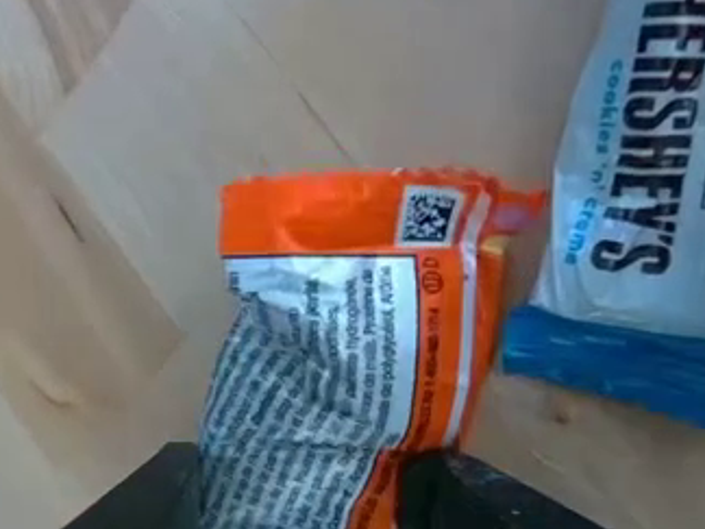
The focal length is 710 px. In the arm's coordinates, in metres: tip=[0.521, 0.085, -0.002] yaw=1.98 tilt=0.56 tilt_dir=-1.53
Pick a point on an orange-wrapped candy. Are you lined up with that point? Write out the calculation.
Orange-wrapped candy: pixel (320, 390)
Spot straight below the gripper: (330, 483)
Error right in the picture ~ 0.004 m
Error up in the picture ~ 0.018 m
Picture right, in the arm's axes = (cos(yaw), sin(yaw)) = (cos(1.98), sin(1.98)) = (-0.398, 0.917)
Picture up, in the arm's axes = (-sin(yaw), cos(yaw)) = (-0.917, -0.398)
Move = error right * picture right + error up * picture up = 0.004 * (-0.398, 0.917) + 0.018 * (-0.917, -0.398) = (-0.018, -0.003) m
Goal = tip + move = (0.521, 0.085) + (-0.018, -0.003) = (0.503, 0.082) m
Length of the move = sqrt((-0.018)**2 + (-0.003)**2) = 0.018 m
Lined up (within 0.02 m)? 0.018 < 0.02, so yes
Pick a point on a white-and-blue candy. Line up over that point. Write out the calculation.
White-and-blue candy: pixel (671, 183)
Spot straight below the gripper: (330, 483)
Error right in the picture ~ 0.042 m
Error up in the picture ~ 0.043 m
Picture right, in the arm's axes = (cos(yaw), sin(yaw)) = (cos(1.98), sin(1.98)) = (-0.398, 0.917)
Picture up, in the arm's axes = (-sin(yaw), cos(yaw)) = (-0.917, -0.398)
Move = error right * picture right + error up * picture up = 0.042 * (-0.398, 0.917) + 0.043 * (-0.917, -0.398) = (-0.056, 0.021) m
Goal = tip + move = (0.521, 0.085) + (-0.056, 0.021) = (0.465, 0.106) m
Length of the move = sqrt((-0.056)**2 + 0.021**2) = 0.060 m
Lined up to begin with (within 0.02 m)? 0.060 >= 0.02, so no
